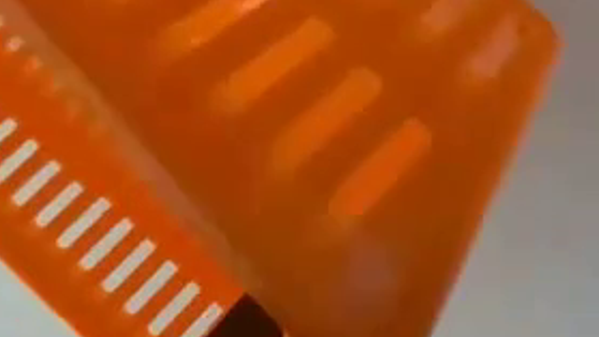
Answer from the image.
Please tell me the depth of the spot at 28,254 as seen from the camera. [centimetres] Format: JSON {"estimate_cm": 15.9}
How distant is the spot at 490,243 from the spot at 522,235 in centimetres? Format: JSON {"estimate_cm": 0.8}
Report the depth value at the spot at 89,290. [centimetres] Format: JSON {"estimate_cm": 16.0}
How far from the spot at 28,254 is the spot at 557,196 in centimetres? Format: JSON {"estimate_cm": 12.2}
